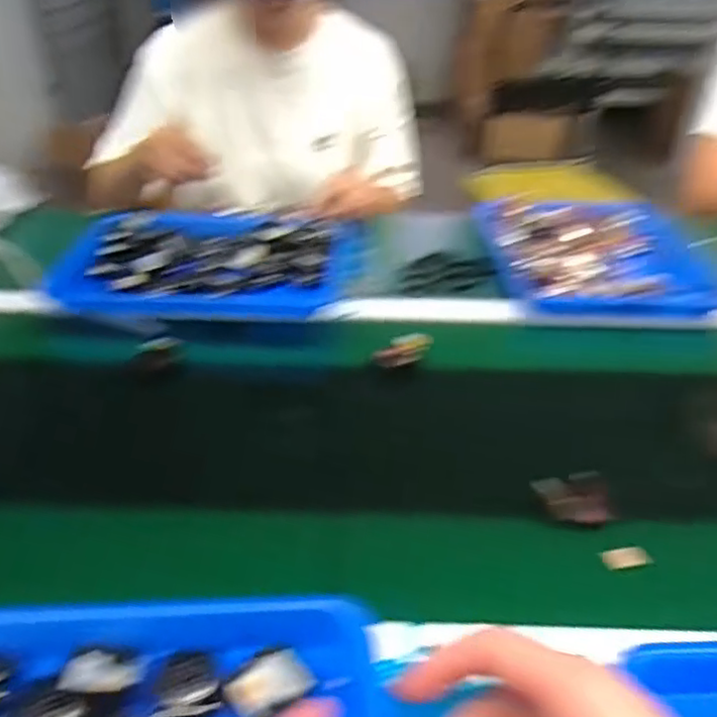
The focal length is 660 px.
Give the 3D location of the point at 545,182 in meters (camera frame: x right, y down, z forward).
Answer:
(0.697, -0.659, 2.540)

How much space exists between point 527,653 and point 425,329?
50.9 centimetres

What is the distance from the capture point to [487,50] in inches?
103.14

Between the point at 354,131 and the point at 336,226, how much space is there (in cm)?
24.5

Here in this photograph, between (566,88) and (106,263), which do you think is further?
(566,88)

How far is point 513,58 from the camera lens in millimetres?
2619

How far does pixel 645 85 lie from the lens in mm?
2582

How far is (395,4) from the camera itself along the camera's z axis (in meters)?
2.605

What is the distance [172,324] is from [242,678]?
0.395 m

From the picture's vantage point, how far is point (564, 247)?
2.843 feet

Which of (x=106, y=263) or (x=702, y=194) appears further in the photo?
(x=702, y=194)

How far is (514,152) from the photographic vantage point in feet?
8.397

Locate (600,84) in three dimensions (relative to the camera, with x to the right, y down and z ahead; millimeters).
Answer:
(840, -956, 2386)

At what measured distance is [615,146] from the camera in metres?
2.598

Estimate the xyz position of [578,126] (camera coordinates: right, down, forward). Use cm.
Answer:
(79.7, -84.4, 248.6)

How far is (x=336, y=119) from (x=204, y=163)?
0.254m

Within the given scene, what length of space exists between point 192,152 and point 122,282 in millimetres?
213

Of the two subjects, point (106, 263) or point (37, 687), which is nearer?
point (37, 687)

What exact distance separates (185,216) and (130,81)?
28.7cm

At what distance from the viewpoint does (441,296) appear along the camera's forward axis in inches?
30.39

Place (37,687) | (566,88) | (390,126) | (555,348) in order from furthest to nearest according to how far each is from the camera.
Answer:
(566,88)
(390,126)
(555,348)
(37,687)

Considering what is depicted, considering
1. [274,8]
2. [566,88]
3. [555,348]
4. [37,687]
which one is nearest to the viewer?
[37,687]

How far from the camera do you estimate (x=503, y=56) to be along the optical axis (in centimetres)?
259.6
